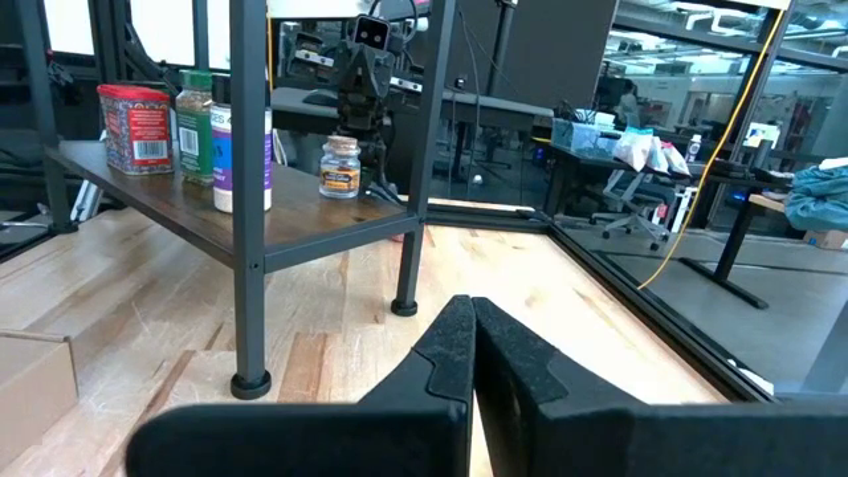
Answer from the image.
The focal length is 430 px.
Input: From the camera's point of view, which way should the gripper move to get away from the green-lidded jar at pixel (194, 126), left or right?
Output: Right.
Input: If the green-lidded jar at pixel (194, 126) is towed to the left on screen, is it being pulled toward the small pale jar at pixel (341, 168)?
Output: No.
